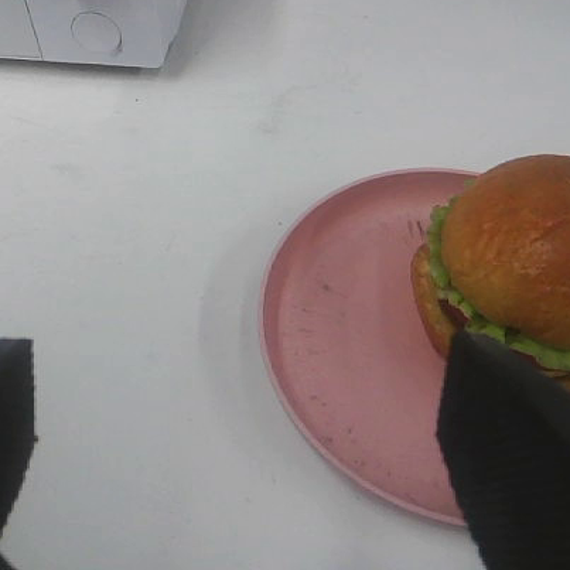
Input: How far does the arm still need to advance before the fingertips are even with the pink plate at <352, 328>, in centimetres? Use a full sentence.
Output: Counting only the direction the gripper points, the pink plate at <352, 328> is ahead of the jaw tips by 24.7 centimetres.
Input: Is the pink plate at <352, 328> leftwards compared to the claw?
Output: no
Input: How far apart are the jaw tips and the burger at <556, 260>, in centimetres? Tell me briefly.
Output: The burger at <556, 260> lies roughly 23.9 centimetres from the fingertips.
